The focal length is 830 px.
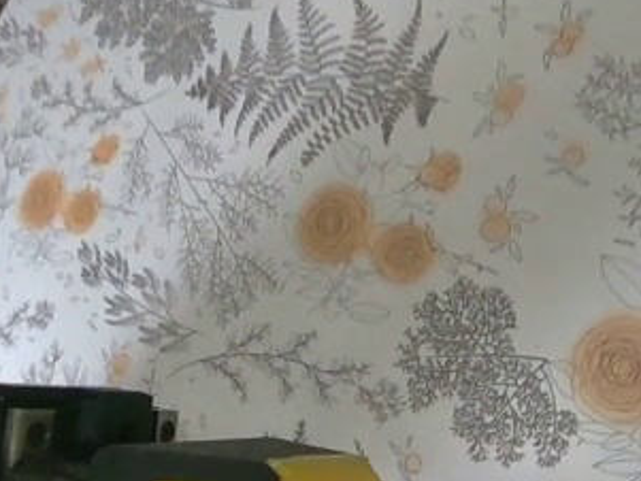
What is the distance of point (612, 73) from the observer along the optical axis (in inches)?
13.63

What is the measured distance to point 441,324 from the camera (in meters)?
0.351

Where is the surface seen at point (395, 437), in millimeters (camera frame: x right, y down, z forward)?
(31, 81, 347)

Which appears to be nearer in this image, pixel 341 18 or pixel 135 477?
pixel 135 477

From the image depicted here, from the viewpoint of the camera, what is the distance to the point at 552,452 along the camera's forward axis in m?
0.313

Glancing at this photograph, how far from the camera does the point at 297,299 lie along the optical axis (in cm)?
39.3

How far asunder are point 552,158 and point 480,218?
0.039 metres

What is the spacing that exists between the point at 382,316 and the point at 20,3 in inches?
15.61

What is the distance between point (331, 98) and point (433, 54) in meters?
0.057

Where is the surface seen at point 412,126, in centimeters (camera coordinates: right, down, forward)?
(4.2, -5.3, 38.9)

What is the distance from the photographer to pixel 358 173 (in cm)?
39.7

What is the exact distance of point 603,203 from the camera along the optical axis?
33.2cm

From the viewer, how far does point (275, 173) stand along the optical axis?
0.423m

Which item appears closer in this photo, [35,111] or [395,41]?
[395,41]

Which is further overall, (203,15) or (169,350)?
(203,15)

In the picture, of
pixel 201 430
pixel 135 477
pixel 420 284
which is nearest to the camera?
pixel 135 477

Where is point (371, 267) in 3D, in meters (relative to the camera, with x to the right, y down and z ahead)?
(0.023, 0.012, 0.377)

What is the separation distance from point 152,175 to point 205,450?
31.7 centimetres

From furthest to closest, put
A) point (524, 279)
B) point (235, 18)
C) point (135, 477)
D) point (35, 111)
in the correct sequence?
point (35, 111)
point (235, 18)
point (524, 279)
point (135, 477)

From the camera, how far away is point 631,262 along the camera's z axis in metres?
0.319

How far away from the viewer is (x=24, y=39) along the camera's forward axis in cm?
57.9

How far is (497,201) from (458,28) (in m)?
0.091

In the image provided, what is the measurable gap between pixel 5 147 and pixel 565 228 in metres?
0.383
